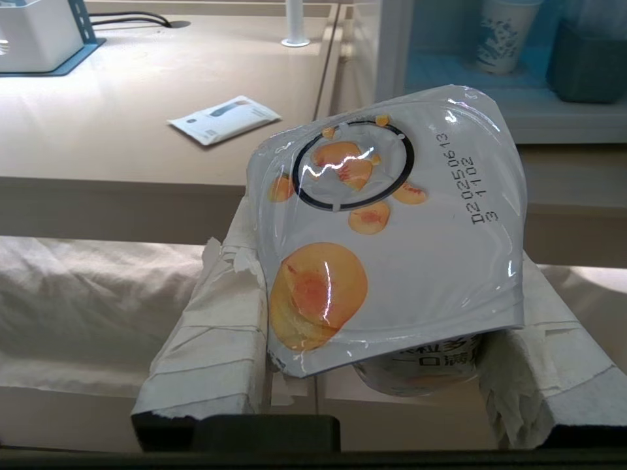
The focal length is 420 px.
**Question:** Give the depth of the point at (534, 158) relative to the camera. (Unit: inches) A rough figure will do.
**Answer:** 20 in

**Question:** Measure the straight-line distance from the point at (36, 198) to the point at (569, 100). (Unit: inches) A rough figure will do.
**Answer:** 26 in

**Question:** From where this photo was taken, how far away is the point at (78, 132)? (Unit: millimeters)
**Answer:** 576 mm

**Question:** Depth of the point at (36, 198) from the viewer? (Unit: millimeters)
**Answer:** 517 mm

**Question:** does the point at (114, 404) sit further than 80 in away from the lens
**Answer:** no

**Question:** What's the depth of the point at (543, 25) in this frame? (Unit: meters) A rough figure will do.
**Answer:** 0.53 m

